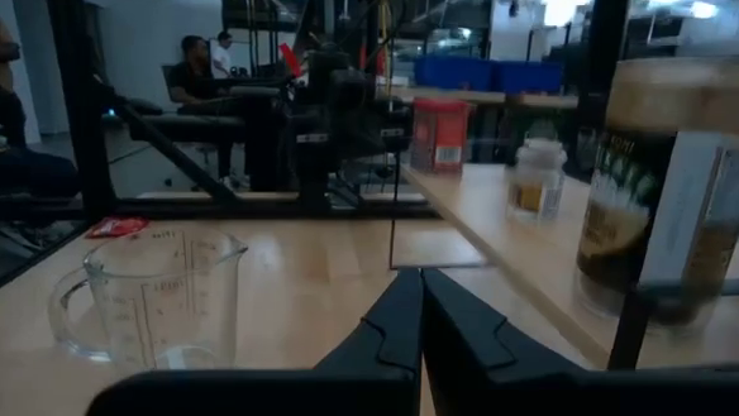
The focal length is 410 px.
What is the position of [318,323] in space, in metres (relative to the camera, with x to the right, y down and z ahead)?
(-0.053, 0.121, 0.432)

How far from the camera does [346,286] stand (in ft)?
1.688

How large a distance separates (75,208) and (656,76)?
80.6 centimetres

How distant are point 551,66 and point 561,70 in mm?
68

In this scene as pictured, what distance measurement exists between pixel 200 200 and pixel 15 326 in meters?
0.415

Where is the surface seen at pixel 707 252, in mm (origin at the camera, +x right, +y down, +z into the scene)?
(145, 19, 170)

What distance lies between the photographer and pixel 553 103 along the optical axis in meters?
2.385

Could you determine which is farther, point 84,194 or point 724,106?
point 84,194

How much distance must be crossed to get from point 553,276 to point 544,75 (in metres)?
2.586

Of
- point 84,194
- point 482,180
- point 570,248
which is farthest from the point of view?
point 84,194

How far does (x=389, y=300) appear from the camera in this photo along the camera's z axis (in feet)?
0.275

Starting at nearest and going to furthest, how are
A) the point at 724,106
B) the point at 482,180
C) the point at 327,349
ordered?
the point at 724,106, the point at 327,349, the point at 482,180

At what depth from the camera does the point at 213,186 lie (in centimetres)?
72.2

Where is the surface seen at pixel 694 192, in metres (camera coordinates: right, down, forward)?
(0.136, -0.006, 0.168)

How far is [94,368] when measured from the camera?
13.66 inches

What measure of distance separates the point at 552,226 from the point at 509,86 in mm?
2418

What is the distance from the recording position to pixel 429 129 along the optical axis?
451 millimetres

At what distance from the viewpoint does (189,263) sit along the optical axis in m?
0.353

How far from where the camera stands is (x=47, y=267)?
52.0cm

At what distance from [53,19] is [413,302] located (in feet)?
2.440

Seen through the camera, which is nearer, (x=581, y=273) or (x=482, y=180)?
(x=581, y=273)

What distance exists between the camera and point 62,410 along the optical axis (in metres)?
0.302

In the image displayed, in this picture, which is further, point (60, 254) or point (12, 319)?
point (60, 254)
